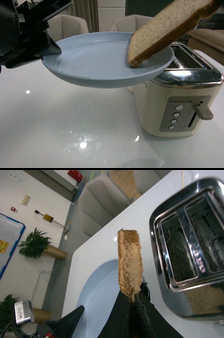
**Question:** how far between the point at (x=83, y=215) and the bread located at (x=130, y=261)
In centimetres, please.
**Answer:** 106.2 cm

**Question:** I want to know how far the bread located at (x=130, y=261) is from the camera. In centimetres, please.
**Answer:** 9.5 cm

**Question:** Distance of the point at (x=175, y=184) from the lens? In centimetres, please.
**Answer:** 57.1 cm

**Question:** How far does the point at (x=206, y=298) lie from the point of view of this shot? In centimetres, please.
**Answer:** 18.4 cm

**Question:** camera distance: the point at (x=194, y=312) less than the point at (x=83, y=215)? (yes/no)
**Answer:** yes

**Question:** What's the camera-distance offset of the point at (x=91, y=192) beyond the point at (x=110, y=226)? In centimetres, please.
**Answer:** 13.2 cm

